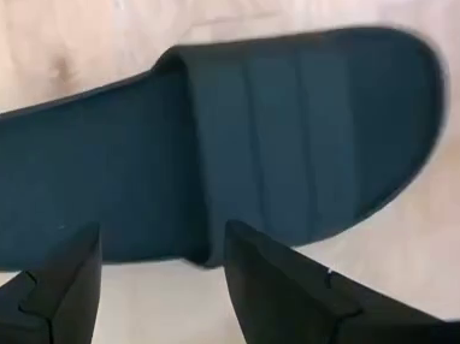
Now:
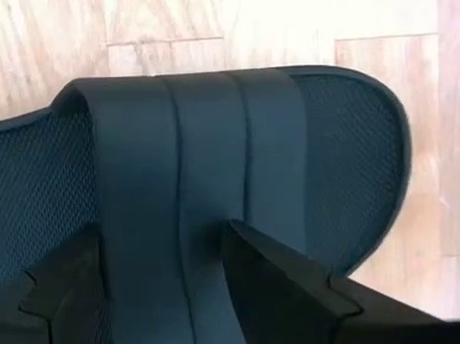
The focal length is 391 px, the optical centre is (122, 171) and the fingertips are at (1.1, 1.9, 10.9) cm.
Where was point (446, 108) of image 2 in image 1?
out of view
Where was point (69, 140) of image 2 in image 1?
[167, 91]
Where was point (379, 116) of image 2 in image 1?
[416, 63]
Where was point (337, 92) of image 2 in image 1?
[378, 47]
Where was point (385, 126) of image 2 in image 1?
[423, 72]
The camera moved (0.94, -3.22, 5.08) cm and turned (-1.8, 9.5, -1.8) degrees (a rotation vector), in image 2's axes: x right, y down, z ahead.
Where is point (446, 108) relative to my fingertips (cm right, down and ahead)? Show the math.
Match in image 1: out of view, so can't triangulate
Estimated depth ≈ 17.4 cm
Right of the camera ≈ 14.6 cm
Down from the camera ≈ -2.8 cm
From the fingertips = (right, down, depth) - fingertips = (14.6, -2.8, 17.4) - (1.1, 1.9, 10.9) = (13.5, -4.7, 6.5) cm
Between the fingers? no
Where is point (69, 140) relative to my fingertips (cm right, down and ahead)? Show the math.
Match in image 1: (167, 91)
Lens distortion: small
Without the rotation = (167, 91) rotated by (1.8, -9.5, 1.8) degrees = (105, 79)
Shift in y = 79 - 140 = -61 px
Pixels from centre = 79 - 171 = -92 px
Depth = (focal length * move down - pixels from centre * move ahead) / shift = (391 * (-3.22) - (-92) * 5.08) / (-61) = (-1259.02 - (-467.36)) / (-61) = -791.66 / (-61) = 13.0 cm
Right of the camera = (x - centre x) * depth / focal length = (69 - 122) * 13.0 / 391 = -1.8 cm
Down from the camera = (y - centre y) * depth / focal length = (140 - 171) * 13.0 / 391 = -1.0 cm
From the fingertips = (right, down, depth) - fingertips = (-1.8, -1.0, 13.0) - (1.1, 1.9, 10.9) = (-2.9, -2.9, 2.1) cm
Between the fingers? no
